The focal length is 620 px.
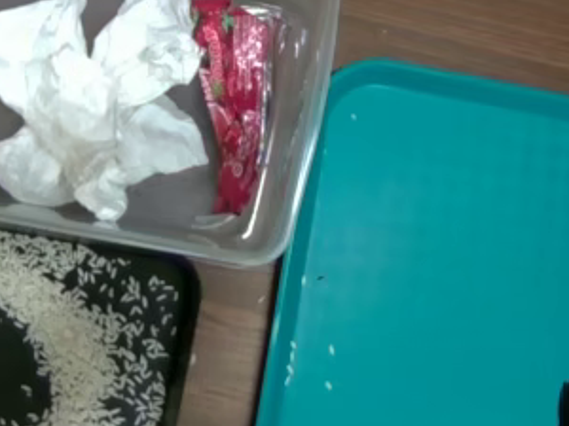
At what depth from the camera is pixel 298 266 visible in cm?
40.6

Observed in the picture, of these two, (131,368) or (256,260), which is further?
(131,368)

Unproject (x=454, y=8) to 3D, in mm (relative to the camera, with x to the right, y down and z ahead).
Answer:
(121, -147, 435)

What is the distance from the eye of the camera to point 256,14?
388mm

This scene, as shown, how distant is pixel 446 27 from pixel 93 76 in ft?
0.807

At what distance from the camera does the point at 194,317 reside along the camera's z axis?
1.291 feet

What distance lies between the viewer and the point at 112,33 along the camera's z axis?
1.175 ft

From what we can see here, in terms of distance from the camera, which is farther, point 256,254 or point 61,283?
point 61,283

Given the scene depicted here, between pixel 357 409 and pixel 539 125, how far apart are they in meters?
0.234

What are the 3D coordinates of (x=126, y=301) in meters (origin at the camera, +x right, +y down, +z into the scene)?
(-0.101, 0.056, 0.391)

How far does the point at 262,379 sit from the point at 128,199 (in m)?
0.144

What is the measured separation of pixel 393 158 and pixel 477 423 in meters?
0.185

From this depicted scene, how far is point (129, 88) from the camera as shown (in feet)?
1.178

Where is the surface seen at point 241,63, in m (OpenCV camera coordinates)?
(-0.027, -0.094, 0.381)

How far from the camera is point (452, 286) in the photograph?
0.422 meters

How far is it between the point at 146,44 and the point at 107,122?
52mm

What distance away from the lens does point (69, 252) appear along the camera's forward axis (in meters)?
0.387

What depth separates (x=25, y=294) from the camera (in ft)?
1.254

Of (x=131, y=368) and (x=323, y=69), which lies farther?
(x=131, y=368)

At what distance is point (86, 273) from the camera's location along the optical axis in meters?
0.388

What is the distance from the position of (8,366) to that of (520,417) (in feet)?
1.097

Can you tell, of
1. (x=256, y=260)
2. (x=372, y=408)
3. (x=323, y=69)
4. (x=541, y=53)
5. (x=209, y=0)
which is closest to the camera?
(x=323, y=69)

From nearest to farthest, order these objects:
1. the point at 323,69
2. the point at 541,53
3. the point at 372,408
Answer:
the point at 323,69, the point at 372,408, the point at 541,53
